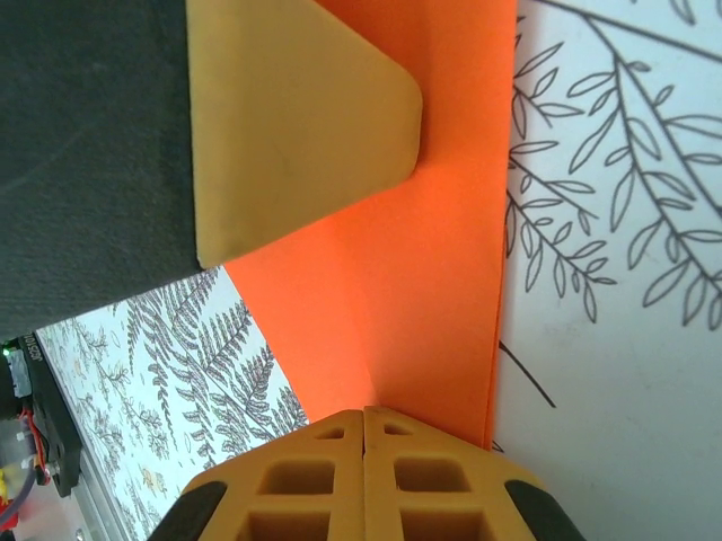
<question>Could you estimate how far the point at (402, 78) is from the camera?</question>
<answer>Approx. 2.6 in.</answer>
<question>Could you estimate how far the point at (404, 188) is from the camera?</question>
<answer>Approx. 3.1 in.</answer>
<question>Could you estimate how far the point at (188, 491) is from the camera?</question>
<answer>Approx. 2.4 in.</answer>
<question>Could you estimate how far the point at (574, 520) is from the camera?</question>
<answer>Approx. 2.7 in.</answer>
